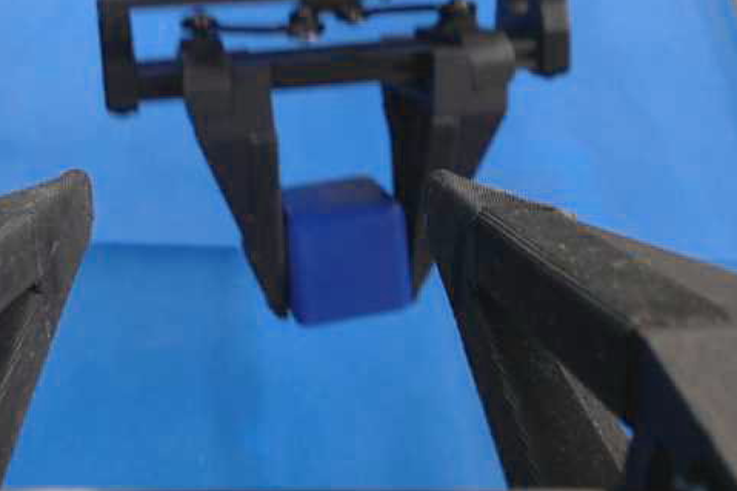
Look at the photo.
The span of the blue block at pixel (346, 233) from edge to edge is 1.4 in.
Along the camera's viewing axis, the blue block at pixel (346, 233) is 11.8 in out.
